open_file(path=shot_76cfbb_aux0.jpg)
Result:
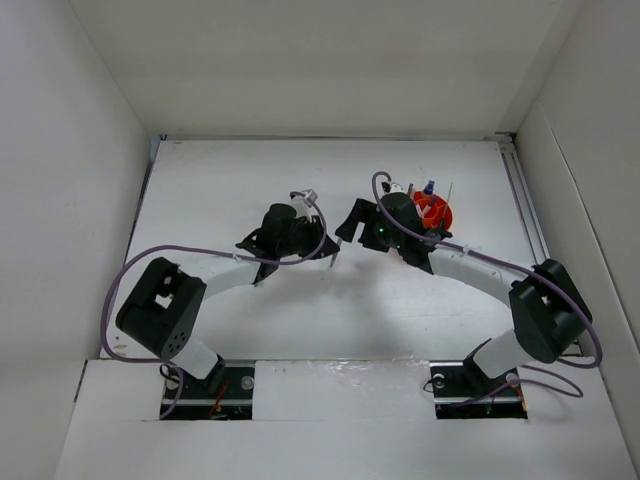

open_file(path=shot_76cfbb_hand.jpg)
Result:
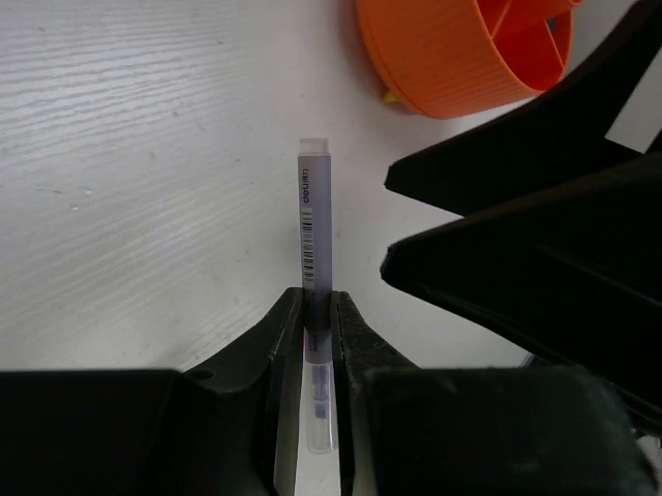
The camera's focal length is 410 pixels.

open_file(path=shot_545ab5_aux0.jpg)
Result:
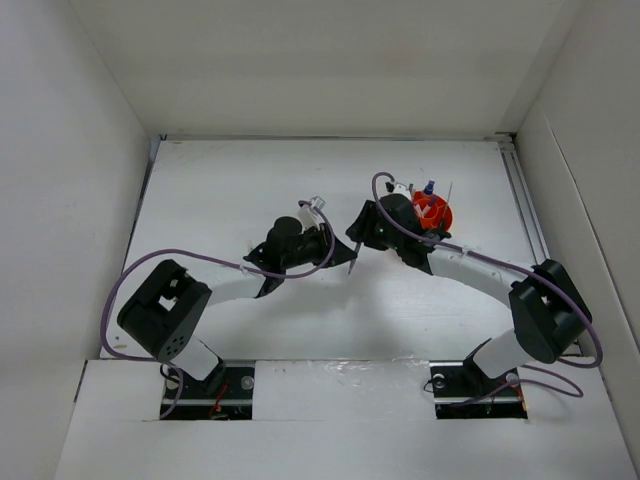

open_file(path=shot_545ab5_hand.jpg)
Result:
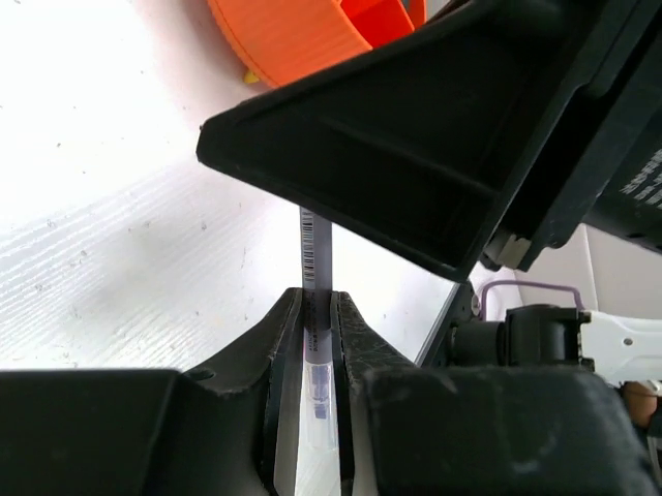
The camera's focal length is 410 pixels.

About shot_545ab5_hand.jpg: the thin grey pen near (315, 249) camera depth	14 cm
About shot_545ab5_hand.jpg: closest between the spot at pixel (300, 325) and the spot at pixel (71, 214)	The spot at pixel (300, 325)
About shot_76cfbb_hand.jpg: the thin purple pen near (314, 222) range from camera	14 cm
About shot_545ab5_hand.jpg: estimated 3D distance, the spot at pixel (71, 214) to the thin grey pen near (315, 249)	13 cm
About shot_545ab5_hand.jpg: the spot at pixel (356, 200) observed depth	11 cm
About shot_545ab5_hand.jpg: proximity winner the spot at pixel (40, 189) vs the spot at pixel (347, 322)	The spot at pixel (347, 322)
